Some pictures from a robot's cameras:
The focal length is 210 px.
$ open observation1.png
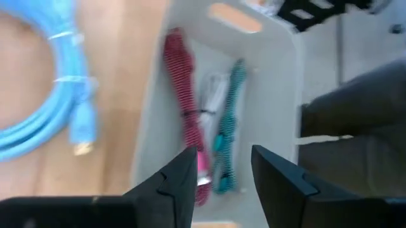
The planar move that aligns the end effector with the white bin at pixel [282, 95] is 7.0 cm to the right and 0.3 cm up.
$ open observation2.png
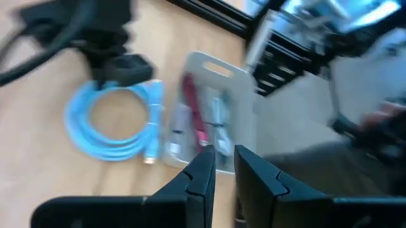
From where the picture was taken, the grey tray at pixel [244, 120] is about 36.8 cm away.
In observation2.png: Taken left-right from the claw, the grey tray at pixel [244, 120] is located 6.0 cm to the right.
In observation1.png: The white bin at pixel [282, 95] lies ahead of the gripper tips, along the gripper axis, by 11.0 cm.
